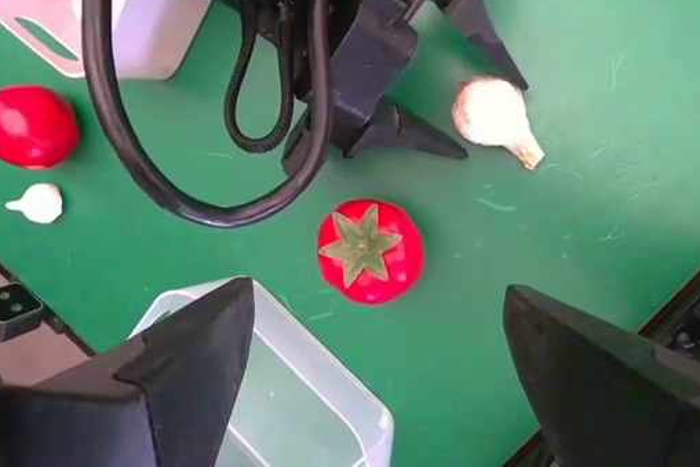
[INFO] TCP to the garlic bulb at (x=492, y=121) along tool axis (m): 0.165
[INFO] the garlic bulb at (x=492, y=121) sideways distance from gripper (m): 0.076 right
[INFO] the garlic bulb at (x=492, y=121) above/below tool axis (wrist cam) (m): 0.020 up
